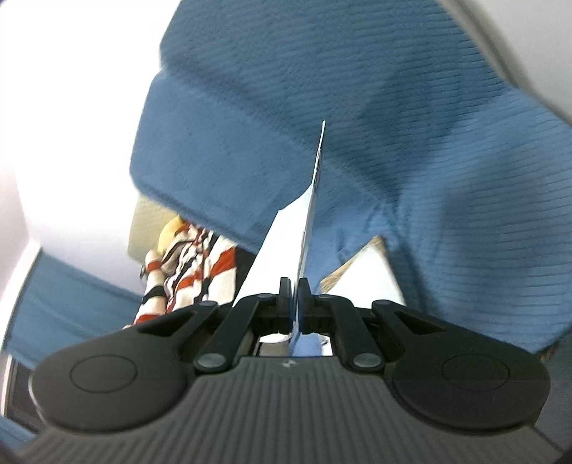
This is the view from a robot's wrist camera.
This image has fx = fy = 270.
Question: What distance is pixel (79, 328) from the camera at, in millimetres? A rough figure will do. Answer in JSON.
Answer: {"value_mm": 2113}

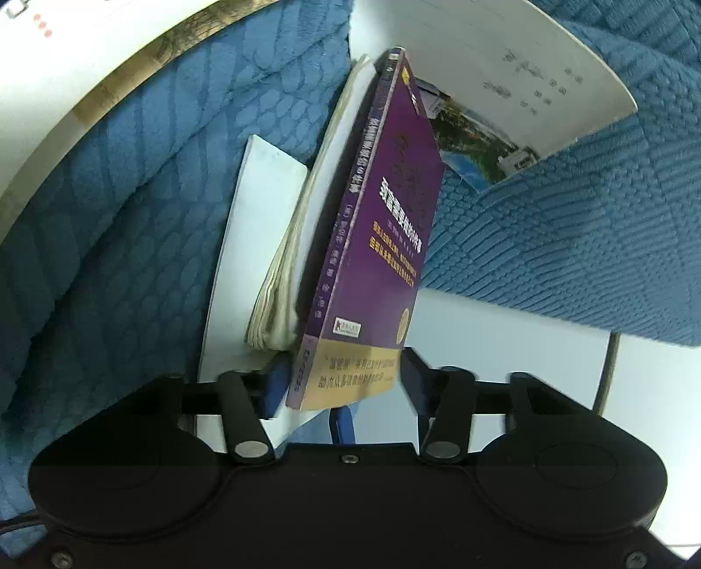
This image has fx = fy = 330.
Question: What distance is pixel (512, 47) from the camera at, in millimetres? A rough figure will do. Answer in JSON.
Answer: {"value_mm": 167}

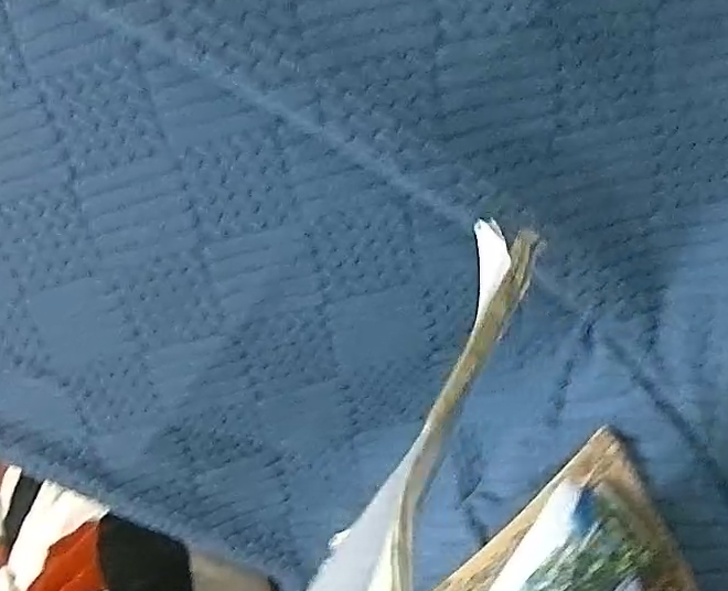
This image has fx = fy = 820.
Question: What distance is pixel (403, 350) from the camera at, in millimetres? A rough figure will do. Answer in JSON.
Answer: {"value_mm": 538}

